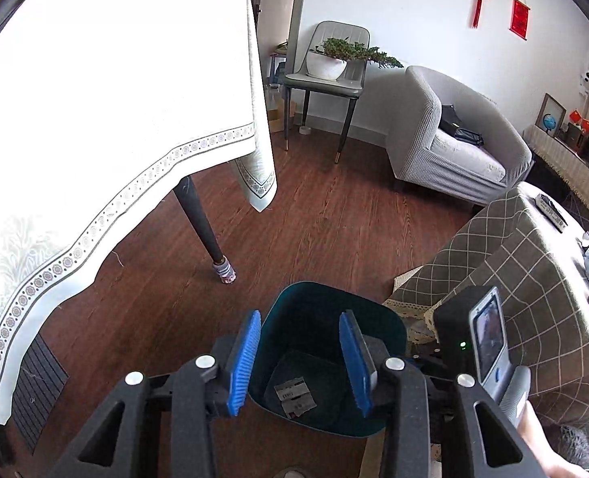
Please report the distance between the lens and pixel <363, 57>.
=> 105 cm from the camera.
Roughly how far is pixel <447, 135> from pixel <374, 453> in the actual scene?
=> Somewhere around 128 cm.
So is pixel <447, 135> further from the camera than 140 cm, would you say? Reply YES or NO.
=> NO
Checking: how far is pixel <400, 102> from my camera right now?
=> The camera is 105 cm from pixel <400, 102>.
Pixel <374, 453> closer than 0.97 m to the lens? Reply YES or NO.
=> YES
